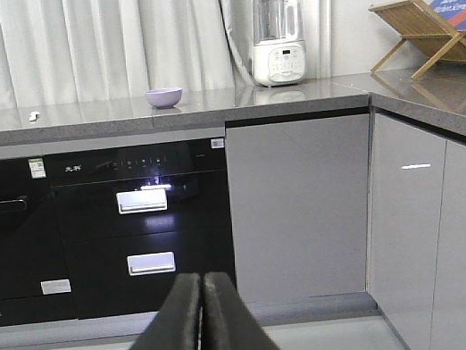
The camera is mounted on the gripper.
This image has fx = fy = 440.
Q1. Verify: width of the grey cabinet door > 0.9 metres? Reply YES or NO.
A1. NO

Q2. Let me know the depth of the white blender. I need it in m. Leave out the unit.
A2. 1.68

